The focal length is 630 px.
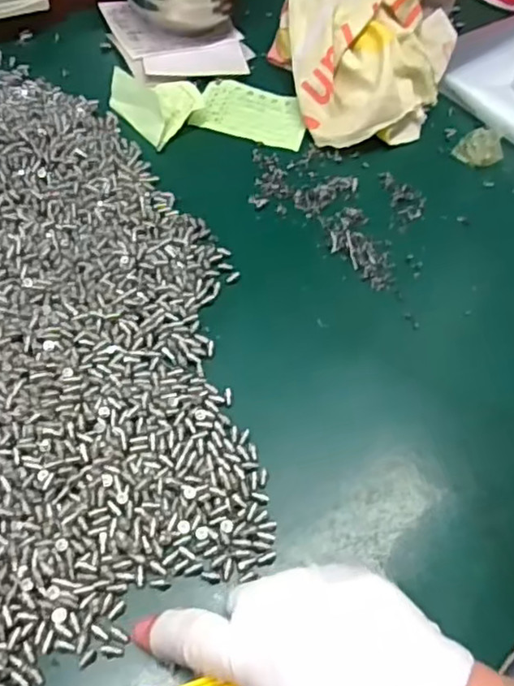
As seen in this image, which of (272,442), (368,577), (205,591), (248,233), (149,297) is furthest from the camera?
(248,233)

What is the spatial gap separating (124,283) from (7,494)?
151 mm

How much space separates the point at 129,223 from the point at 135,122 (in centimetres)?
11.8

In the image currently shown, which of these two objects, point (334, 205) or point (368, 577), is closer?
point (368, 577)

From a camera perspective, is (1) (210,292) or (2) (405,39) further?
(2) (405,39)

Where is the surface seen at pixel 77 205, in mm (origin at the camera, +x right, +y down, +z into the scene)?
(-127, -97, 440)

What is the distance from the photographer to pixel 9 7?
52.5 cm

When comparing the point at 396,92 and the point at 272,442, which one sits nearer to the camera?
the point at 272,442

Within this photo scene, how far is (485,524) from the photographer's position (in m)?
0.341

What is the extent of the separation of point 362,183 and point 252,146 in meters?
0.092

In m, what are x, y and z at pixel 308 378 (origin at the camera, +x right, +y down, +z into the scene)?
(0.031, 0.022, 0.381)

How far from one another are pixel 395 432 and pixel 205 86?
0.343m

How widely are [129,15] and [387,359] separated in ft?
1.356

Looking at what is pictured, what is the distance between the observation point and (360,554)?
0.325m

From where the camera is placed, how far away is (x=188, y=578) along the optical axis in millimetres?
312

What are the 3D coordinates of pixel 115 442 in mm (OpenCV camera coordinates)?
(-78, 55, 345)

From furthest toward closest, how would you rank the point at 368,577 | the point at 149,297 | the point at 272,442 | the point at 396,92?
1. the point at 396,92
2. the point at 149,297
3. the point at 272,442
4. the point at 368,577

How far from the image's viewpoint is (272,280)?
421 mm

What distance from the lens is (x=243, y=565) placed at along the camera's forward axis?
1.037 feet

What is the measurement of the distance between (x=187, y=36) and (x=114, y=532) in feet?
1.512

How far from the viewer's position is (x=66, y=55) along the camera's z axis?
21.52 inches

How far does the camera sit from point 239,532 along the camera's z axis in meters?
0.324

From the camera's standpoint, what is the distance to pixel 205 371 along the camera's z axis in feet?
1.241
